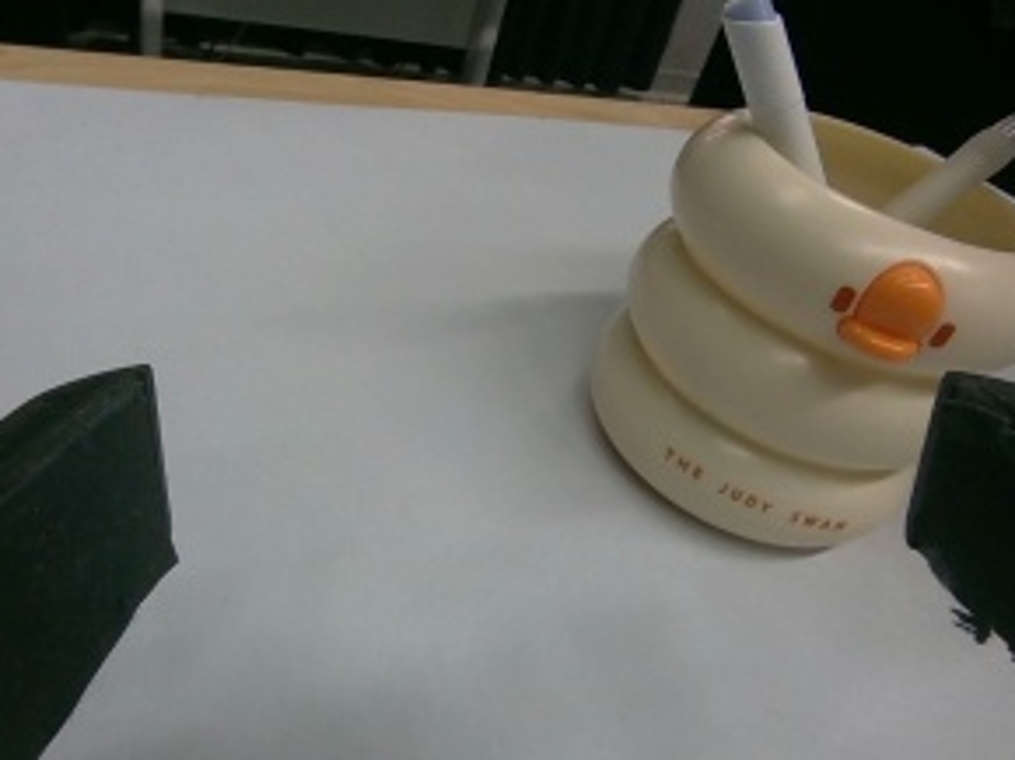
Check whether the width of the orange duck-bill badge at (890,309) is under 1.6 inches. yes
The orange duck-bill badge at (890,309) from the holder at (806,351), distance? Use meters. About 0.02 meters apart.
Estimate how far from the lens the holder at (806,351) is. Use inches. Somewhere near 7 inches.
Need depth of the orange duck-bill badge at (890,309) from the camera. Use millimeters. The camera is 163 millimeters from the orange duck-bill badge at (890,309).
